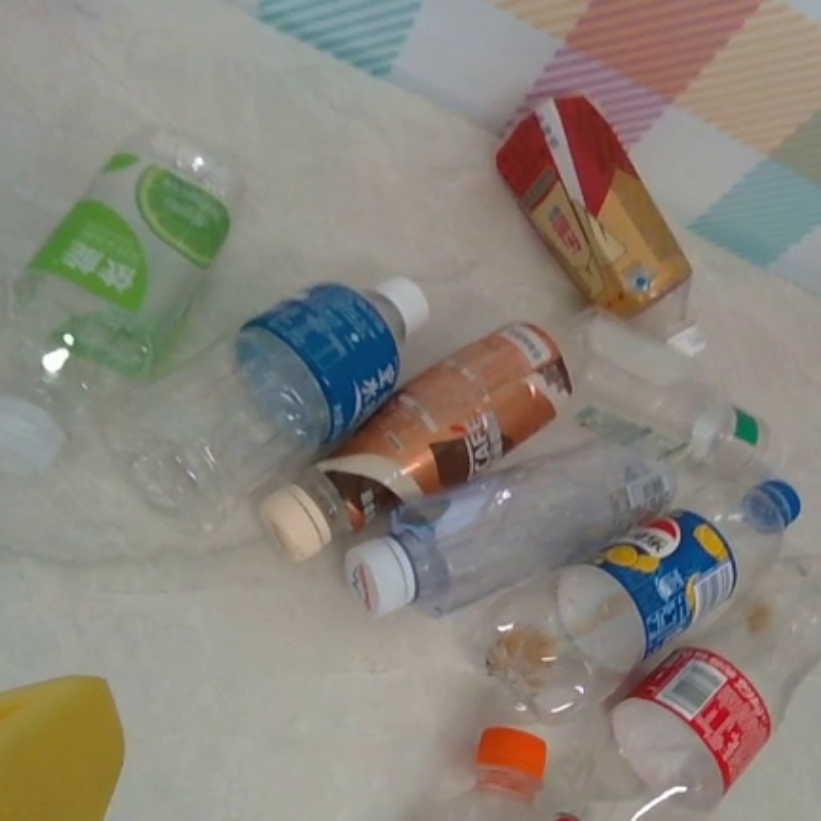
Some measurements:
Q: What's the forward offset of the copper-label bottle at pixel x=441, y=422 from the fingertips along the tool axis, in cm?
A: approximately 24.3 centimetres
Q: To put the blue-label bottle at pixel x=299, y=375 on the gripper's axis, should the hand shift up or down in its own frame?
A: down
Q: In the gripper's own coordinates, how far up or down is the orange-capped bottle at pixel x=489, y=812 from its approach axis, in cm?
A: down by 20.1 centimetres
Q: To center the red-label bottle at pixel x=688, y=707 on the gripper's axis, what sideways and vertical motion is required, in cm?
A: right by 9.3 centimetres, down by 19.2 centimetres
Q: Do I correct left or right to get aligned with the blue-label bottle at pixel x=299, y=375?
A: left
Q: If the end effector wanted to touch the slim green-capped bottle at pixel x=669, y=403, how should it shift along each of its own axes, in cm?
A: right by 10.6 centimetres, down by 10.2 centimetres, forward by 32.9 centimetres
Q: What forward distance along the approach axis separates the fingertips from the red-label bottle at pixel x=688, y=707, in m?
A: approximately 0.185 metres
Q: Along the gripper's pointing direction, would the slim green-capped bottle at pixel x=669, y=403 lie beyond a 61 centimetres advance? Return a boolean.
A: false
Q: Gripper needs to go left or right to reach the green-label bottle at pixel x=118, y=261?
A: left
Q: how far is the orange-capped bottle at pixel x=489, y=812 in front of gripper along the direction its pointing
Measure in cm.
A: approximately 13.7 centimetres
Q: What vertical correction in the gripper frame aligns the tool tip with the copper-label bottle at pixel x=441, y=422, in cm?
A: down by 7.4 centimetres
